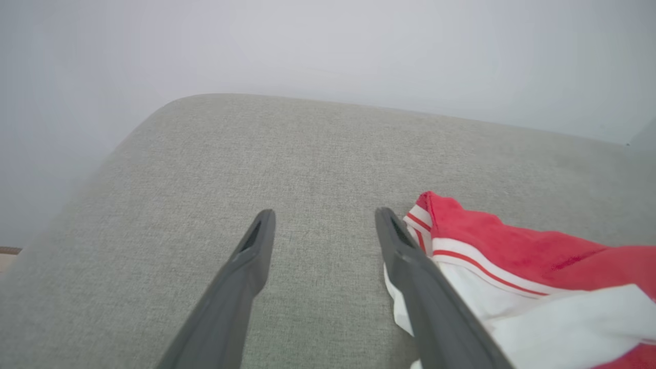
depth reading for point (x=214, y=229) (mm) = 222
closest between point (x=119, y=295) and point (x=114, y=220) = point (x=119, y=295)
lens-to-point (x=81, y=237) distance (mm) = 212
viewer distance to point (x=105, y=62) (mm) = 518
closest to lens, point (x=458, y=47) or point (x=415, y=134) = point (x=415, y=134)
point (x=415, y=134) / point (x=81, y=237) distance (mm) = 377
